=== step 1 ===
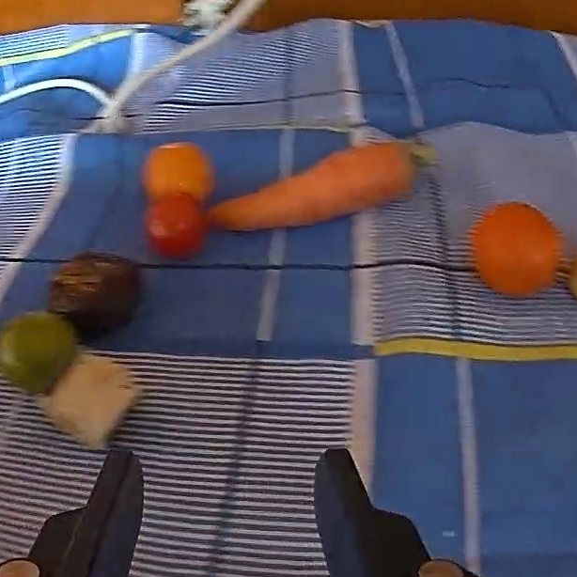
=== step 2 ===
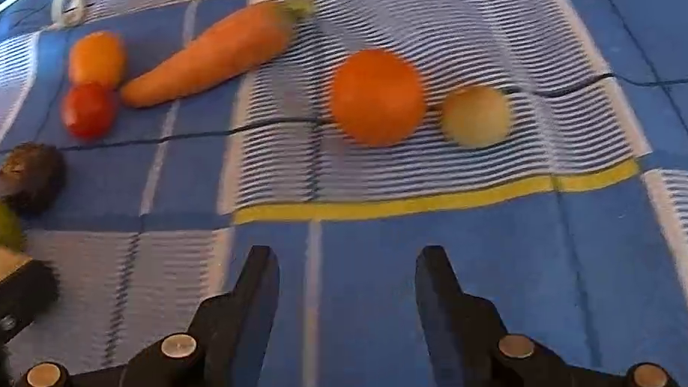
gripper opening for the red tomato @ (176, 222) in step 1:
0.03 meters
